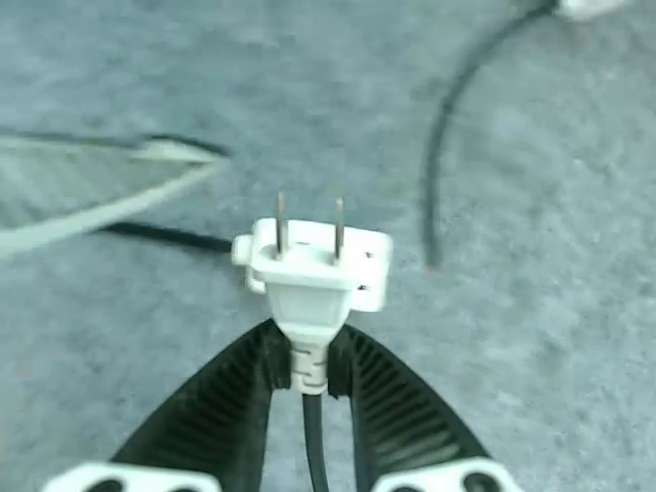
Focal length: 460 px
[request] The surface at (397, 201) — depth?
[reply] 182 mm
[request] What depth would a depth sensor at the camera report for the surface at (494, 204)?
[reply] 183 mm
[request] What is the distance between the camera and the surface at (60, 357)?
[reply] 181 mm
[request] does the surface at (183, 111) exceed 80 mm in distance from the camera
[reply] Yes
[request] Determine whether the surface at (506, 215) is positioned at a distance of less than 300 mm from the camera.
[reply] Yes
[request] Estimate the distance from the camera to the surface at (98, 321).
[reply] 181 mm
